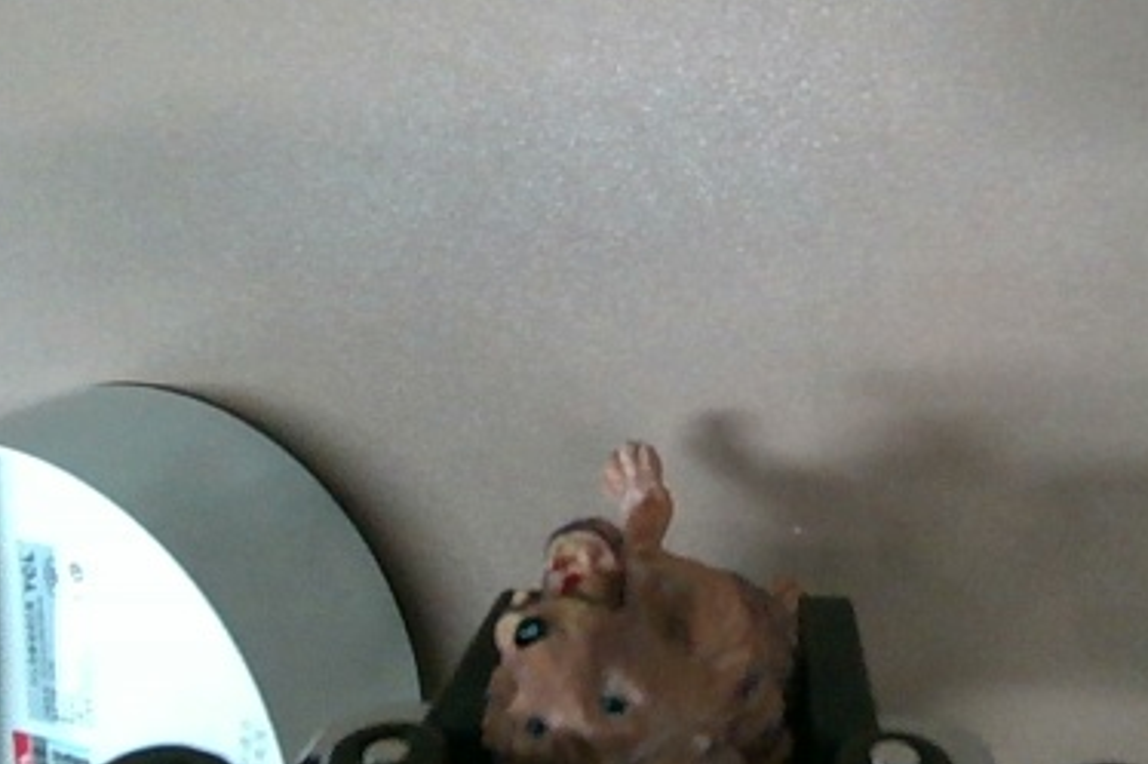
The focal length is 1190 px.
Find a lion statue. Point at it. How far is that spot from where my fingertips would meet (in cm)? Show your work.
Where the fingertips would meet: pixel (671, 711), depth ~ 16.4 cm
Lion statue: pixel (639, 744), depth ~ 10.9 cm
Forward = object depth - fingertip depth = 10.9 - 16.4 = -5.5 cm
Right of the fingertips ~ 0.1 cm
Down from the fingertips ~ -1.8 cm
Straight-line distance = sqrt(forward**2 + right**2 + down**2) = sqrt((-5.5)**2 + 0.1**2 + (-1.8)**2) = 5.8 cm
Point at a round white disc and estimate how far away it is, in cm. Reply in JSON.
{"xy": [35, 652], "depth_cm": 20.5}
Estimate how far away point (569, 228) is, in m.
0.19
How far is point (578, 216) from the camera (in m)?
0.19
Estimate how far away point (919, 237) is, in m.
0.18
